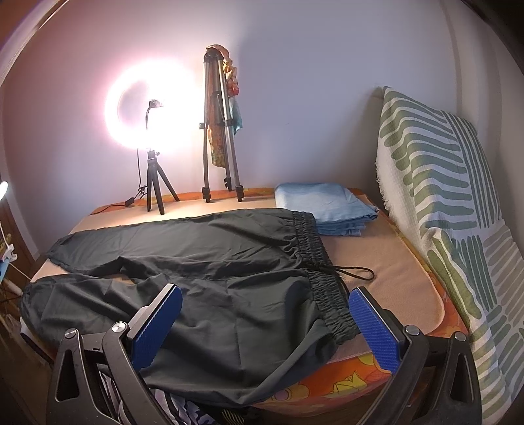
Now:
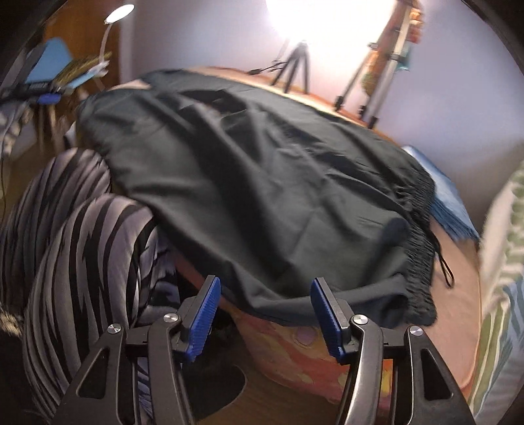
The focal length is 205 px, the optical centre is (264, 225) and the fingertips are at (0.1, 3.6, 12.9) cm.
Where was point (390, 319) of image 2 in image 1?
[325, 354]
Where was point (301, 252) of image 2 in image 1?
[244, 358]
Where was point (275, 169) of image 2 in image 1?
[194, 314]
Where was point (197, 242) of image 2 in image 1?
[189, 391]
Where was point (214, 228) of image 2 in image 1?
[190, 377]
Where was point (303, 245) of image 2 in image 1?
[242, 353]
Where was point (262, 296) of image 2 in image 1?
[242, 395]
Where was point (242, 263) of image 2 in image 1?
[219, 386]
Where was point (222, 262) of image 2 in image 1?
[210, 393]
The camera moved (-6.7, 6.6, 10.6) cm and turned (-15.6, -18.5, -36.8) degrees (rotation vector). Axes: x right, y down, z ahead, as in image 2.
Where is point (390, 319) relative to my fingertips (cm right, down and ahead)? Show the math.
Match in image 1: (325, 354)
Lens distortion: too large to triangulate
Depth ≈ 15.9 cm
Right of the camera ≈ 12.5 cm
Down from the camera ≈ 9.4 cm
From the fingertips = (right, down, depth) - fingertips = (12.5, 9.4, 15.9) - (0.1, 3.6, 12.9) = (12.4, 5.8, 3.0) cm
Between the fingers? no
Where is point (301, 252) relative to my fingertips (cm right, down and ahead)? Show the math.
Match in image 1: (244, 358)
Lens distortion: too large to triangulate
Depth ≈ 19.3 cm
Right of the camera = (x - centre x) · depth / focal length = (301 - 264) · 19.3 / 205 = 3.5 cm
Down from the camera = (y - centre y) · depth / focal length = (252 - 225) · 19.3 / 205 = 2.5 cm
From the fingertips = (right, down, depth) - fingertips = (3.5, 2.5, 19.3) - (0.1, 3.6, 12.9) = (3.4, -1.1, 6.4) cm
Between the fingers? no
